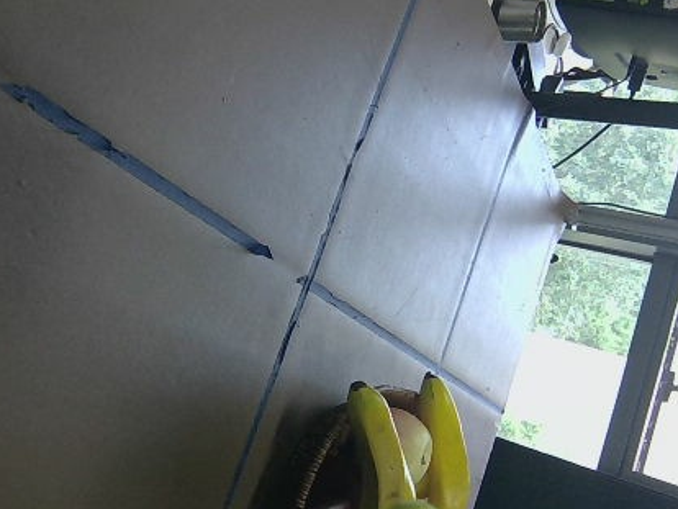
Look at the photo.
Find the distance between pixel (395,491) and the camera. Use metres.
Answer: Its depth is about 0.668 m.
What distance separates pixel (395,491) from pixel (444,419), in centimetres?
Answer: Around 15.6 cm.
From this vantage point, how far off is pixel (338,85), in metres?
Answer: 0.638 m or so.
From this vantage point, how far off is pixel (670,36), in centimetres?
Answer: It's about 101.5 cm away.
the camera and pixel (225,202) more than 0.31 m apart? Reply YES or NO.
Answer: YES
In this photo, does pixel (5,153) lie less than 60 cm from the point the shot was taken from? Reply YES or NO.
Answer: YES
